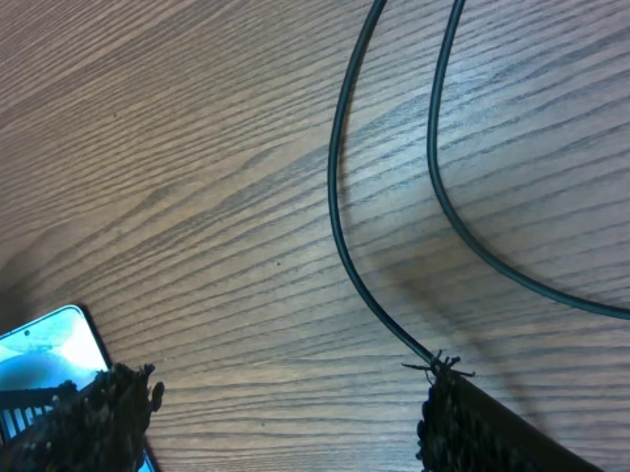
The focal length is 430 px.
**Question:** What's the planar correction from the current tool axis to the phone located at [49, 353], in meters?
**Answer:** 0.176 m left / 0.134 m down

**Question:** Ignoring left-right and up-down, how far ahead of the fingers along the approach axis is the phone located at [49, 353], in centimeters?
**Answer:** Around 16.9 cm

